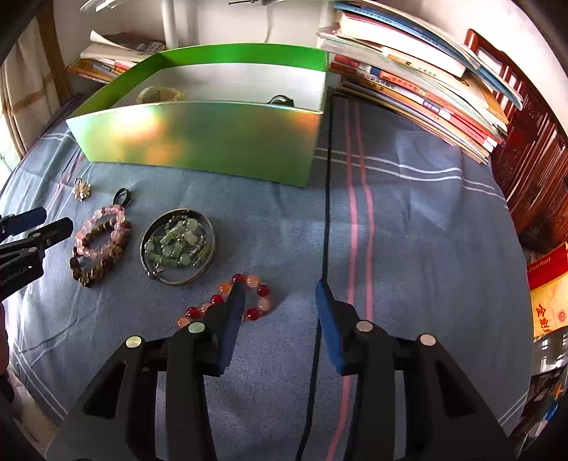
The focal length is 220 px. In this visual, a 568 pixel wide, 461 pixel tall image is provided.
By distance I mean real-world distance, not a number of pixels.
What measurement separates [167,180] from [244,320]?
0.141m

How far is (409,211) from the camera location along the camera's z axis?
171 millimetres

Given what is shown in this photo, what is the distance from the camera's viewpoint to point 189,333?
0.229ft

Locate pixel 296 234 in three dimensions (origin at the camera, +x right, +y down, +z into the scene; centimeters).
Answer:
(1.2, 0.3, 15.8)

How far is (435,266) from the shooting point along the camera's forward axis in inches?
5.88

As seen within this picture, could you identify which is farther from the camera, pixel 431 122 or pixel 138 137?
pixel 431 122

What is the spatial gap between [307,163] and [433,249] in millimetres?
131

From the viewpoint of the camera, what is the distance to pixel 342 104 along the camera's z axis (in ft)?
0.825

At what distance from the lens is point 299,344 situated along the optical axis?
0.393 feet

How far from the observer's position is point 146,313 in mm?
121

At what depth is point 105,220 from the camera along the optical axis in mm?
153

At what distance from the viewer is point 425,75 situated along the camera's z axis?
180 millimetres

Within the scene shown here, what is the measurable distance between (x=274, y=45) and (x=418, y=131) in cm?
23.2

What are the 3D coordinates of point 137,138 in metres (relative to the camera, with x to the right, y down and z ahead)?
(-0.129, -0.083, 0.152)

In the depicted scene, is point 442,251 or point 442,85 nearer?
point 442,251

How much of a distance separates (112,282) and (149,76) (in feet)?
1.049

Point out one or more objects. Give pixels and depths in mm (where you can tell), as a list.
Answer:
- black cable [326,219]
- red bead bracelet [249,298]
- green box [198,138]: 149 mm
- dark wooden chair [532,148]

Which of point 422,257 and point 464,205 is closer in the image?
point 422,257
